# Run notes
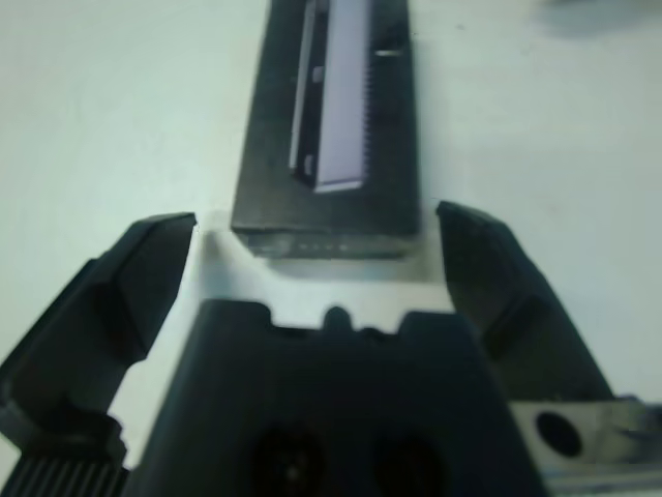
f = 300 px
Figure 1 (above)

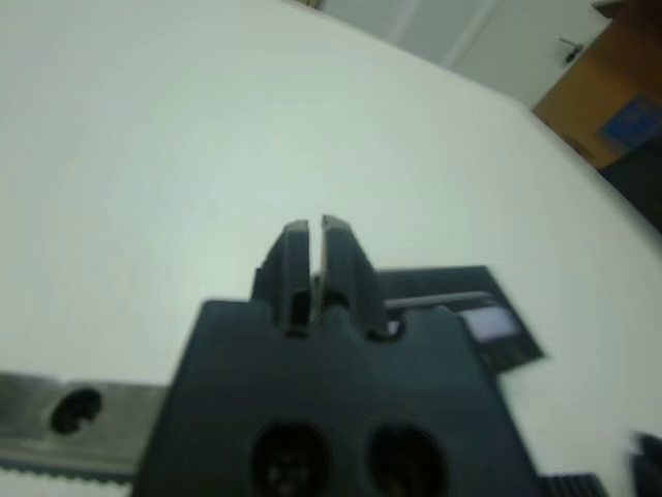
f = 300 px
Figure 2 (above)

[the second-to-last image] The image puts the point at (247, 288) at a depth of 0.133 metres.
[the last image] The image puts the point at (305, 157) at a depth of 0.186 metres.
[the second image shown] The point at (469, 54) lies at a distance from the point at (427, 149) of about 2.688 metres.
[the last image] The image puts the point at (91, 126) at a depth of 0.128 metres.
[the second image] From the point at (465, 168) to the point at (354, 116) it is 0.135 metres.
